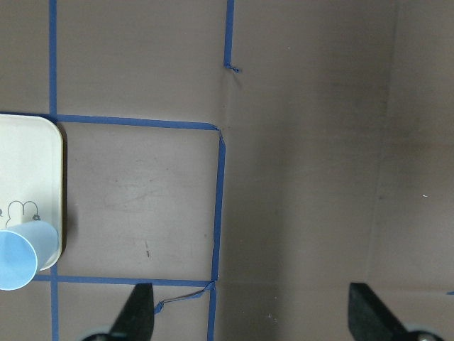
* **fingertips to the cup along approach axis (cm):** 29
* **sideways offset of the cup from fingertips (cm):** 30 left
